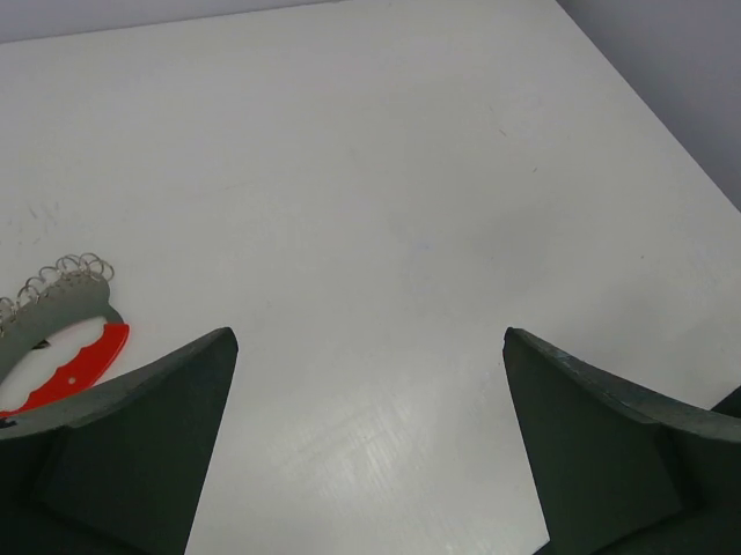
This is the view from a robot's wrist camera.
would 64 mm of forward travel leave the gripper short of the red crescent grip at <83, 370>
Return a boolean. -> True
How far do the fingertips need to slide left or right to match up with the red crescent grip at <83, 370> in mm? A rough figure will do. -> 232 mm left.
